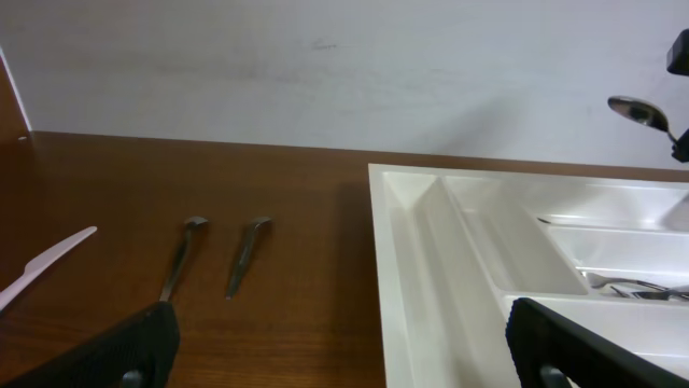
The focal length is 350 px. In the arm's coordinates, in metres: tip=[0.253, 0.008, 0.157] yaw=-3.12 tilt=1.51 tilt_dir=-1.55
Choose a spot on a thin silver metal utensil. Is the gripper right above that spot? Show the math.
Thin silver metal utensil: at (195, 221)
Where the gripper would land: below the image
Error right in the image ≈ -0.167 m
Error up in the image ≈ 0.272 m
Image right, in the arm's axes = (cos(yaw), sin(yaw)) = (cos(-3.12), sin(-3.12)) = (-1.000, -0.022)
Image up, in the arm's axes = (-sin(yaw), cos(yaw)) = (0.022, -1.000)
Move = error right × image right + error up × image up = -0.167 × (-1.000, -0.022) + 0.272 × (0.022, -1.000) = (0.173, -0.268) m
Target = tip + move = (0.253, 0.008) + (0.173, -0.268) = (0.426, -0.260) m
Length of the move = √(0.173² + (-0.268)²) = 0.319 m
Lined up (within 0.02 m)? 0.319 ≥ 0.02, so no
